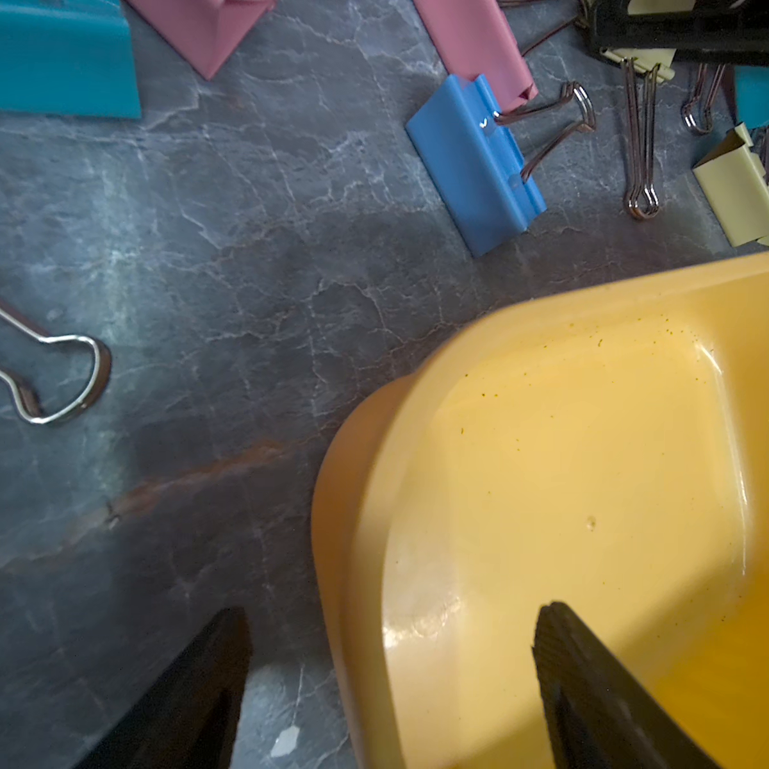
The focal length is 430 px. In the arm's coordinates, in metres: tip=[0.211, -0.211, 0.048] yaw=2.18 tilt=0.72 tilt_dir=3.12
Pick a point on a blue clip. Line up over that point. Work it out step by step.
Blue clip: pixel (459, 132)
Spot straight below the gripper: (334, 572)
Error right in the picture ≈ 0.032 m
Error up in the picture ≈ 0.128 m
Picture right, in the arm's axes = (cos(yaw), sin(yaw)) = (cos(2.18), sin(2.18)) = (-0.572, 0.820)
Picture up, in the arm's axes = (-sin(yaw), cos(yaw)) = (-0.820, -0.572)
Move = error right × picture right + error up × picture up = 0.032 × (-0.572, 0.820) + 0.128 × (-0.820, -0.572) = (-0.123, -0.047) m
Target = tip + move = (0.211, -0.211) + (-0.123, -0.047) = (0.088, -0.258) m
Length of the move = √((-0.123)² + (-0.047)²) = 0.132 m
Lined up to begin with (within 0.02 m)? 0.132 ≥ 0.02, so no
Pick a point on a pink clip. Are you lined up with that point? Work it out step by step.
Pink clip: pixel (476, 52)
Spot straight below the gripper: (334, 572)
Error right in the picture ≈ 0.047 m
Error up in the picture ≈ 0.166 m
Picture right, in the arm's axes = (cos(yaw), sin(yaw)) = (cos(2.18), sin(2.18)) = (-0.572, 0.820)
Picture up, in the arm's axes = (-sin(yaw), cos(yaw)) = (-0.820, -0.572)
Move = error right × picture right + error up × picture up = 0.047 × (-0.572, 0.820) + 0.166 × (-0.820, -0.572) = (-0.163, -0.056) m
Target = tip + move = (0.211, -0.211) + (-0.163, -0.056) = (0.048, -0.267) m
Length of the move = √((-0.163)² + (-0.056)²) = 0.172 m
Lined up (within 0.02 m)? 0.172 ≥ 0.02, so no
